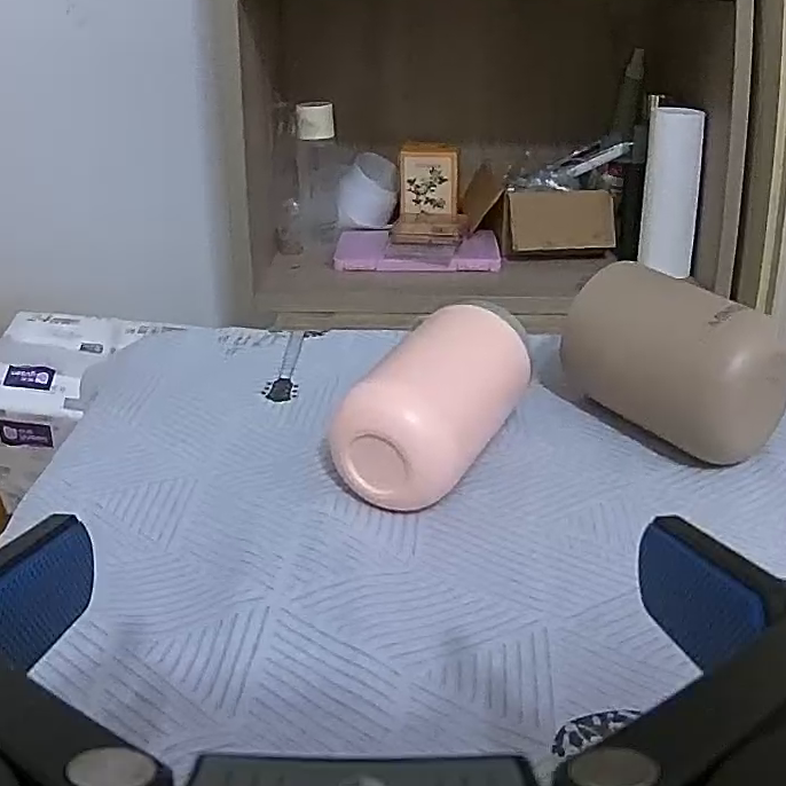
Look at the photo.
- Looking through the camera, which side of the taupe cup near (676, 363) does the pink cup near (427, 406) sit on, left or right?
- Left.
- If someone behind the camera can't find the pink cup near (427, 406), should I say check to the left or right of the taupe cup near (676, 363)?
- Left.
